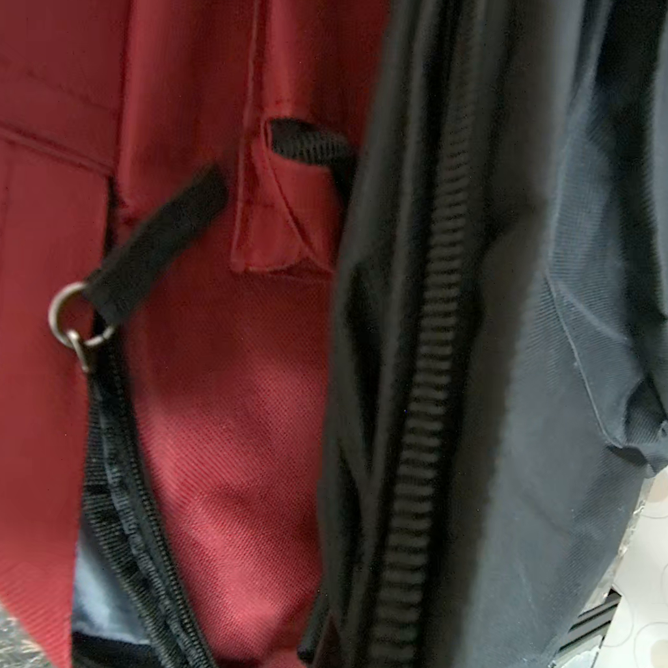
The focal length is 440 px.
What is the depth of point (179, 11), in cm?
9.2
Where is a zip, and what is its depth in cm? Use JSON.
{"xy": [389, 646], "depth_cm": 7.3}
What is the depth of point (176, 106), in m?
0.097
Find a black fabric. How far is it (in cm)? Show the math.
Pixel: (116, 285)
Endpoints: (95, 311), (219, 169)
Apparent size = sqrt((219 - 95)^2 + (311 - 169)^2) = 189 px
Actual size ≈ 4.2 cm
Distance from the camera = focal length * actual size / apparent size = 440 * 4.2 / 189 = 9.8 cm
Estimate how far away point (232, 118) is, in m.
0.105
